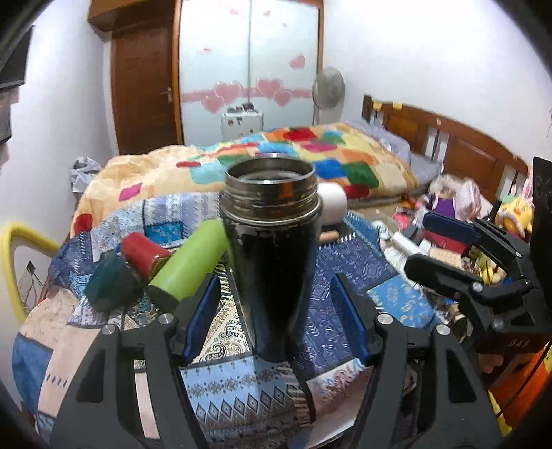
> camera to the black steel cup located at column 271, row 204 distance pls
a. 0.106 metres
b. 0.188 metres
a
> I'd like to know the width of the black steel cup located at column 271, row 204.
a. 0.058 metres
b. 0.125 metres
a
